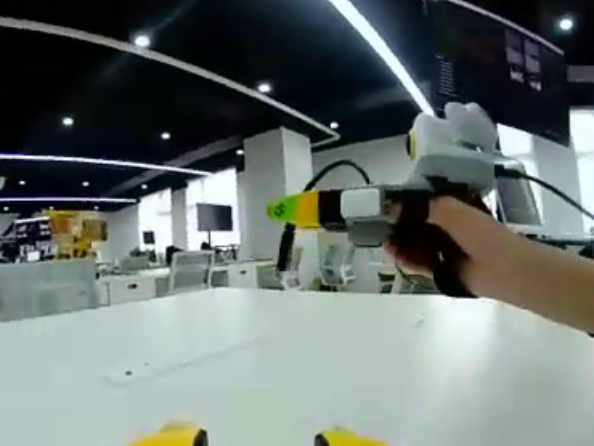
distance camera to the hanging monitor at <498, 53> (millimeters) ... 766
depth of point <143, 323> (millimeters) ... 637
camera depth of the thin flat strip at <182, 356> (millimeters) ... 424
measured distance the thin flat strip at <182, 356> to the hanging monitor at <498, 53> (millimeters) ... 1075
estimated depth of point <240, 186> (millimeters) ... 5726
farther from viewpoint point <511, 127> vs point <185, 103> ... point <185, 103>
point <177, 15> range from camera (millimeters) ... 2328
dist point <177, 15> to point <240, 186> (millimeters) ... 3591
